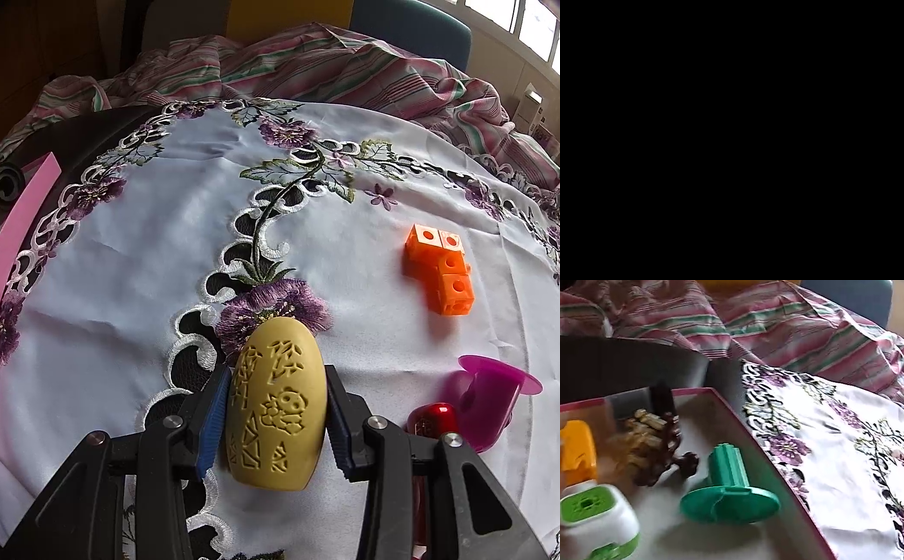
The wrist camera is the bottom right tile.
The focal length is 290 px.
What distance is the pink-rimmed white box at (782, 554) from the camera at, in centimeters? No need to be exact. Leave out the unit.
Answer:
21
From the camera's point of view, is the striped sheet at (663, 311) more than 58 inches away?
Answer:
no
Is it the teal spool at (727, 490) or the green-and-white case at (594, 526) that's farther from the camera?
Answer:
teal spool
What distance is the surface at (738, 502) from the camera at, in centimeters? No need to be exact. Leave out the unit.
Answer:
21
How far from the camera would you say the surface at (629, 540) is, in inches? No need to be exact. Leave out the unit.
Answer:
6
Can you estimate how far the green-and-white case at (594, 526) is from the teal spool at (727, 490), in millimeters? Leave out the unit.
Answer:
99
